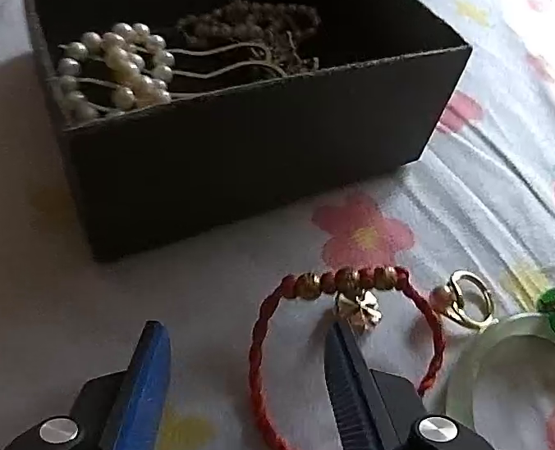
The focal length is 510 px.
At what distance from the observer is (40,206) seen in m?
0.15

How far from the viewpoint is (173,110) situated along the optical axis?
0.11 m

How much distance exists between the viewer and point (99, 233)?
12.8 centimetres

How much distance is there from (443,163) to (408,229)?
41 mm

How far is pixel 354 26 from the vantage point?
0.623ft

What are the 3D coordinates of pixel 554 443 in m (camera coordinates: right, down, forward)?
(0.087, 0.068, 0.130)

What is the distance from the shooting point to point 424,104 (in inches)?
6.20

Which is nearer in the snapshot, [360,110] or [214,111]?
[214,111]

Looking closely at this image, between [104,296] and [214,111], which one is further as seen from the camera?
[104,296]

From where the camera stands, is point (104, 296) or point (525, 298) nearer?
point (104, 296)

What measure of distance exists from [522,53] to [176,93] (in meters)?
0.22

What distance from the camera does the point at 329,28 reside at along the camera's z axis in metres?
0.20

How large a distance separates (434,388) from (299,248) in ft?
0.20

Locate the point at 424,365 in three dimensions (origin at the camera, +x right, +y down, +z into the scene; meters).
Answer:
(0.044, 0.041, 0.141)

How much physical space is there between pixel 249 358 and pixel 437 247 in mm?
78

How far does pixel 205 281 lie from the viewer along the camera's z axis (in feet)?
0.48

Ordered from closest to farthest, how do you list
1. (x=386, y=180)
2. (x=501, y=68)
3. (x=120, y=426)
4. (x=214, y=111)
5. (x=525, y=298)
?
1. (x=120, y=426)
2. (x=214, y=111)
3. (x=525, y=298)
4. (x=386, y=180)
5. (x=501, y=68)

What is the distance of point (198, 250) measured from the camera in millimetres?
152

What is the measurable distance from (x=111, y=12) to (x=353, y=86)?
12.4 cm

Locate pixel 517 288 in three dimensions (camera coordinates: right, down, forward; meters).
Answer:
(0.085, 0.023, 0.163)

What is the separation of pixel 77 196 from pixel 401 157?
0.11 meters

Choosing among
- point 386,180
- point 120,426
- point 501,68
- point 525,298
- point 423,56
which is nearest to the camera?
point 120,426

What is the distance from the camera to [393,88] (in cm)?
14.1
